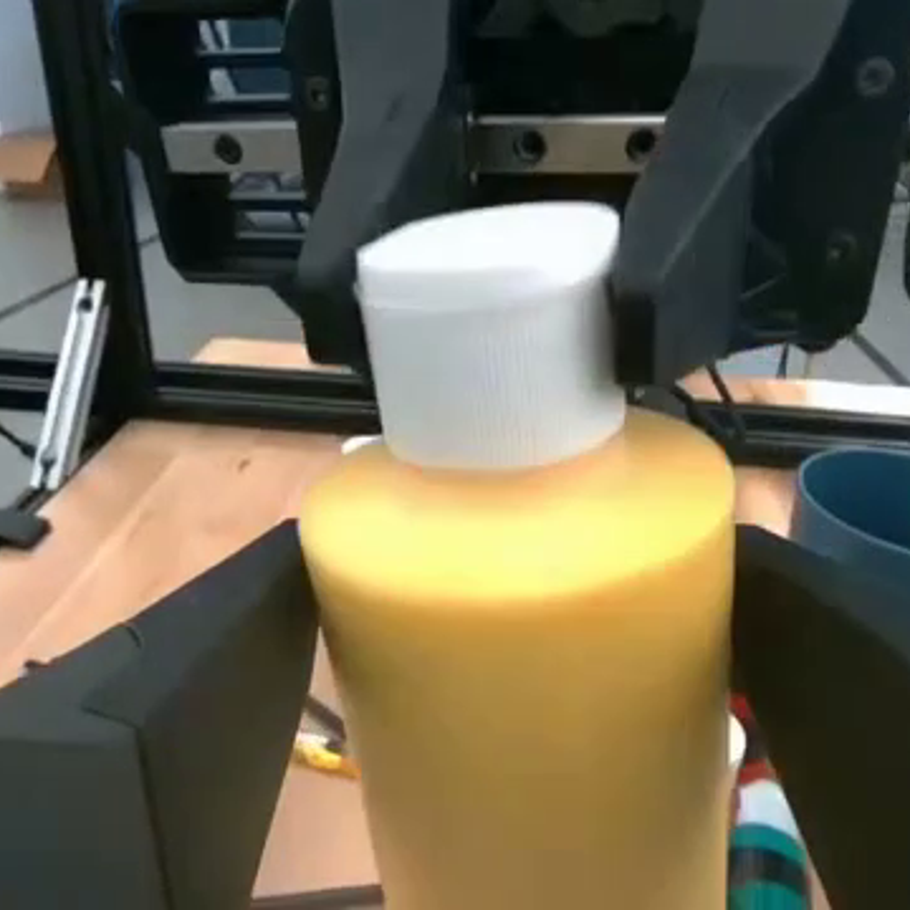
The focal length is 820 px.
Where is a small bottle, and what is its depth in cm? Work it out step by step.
Pixel: (516, 532)
Endpoints: (307, 556), (731, 556)
Apparent span = 731 - 307 = 424 px
Actual span ≈ 4.6 cm
Distance = focal length * actual span / apparent span = 820 * 4.6 / 424 = 8.9 cm
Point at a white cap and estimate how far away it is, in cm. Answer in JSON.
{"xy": [476, 279], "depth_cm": 7.4}
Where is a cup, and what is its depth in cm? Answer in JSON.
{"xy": [898, 514], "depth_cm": 34.6}
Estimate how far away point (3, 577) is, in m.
0.447
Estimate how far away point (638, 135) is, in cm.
14.2
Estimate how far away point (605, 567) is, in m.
0.079
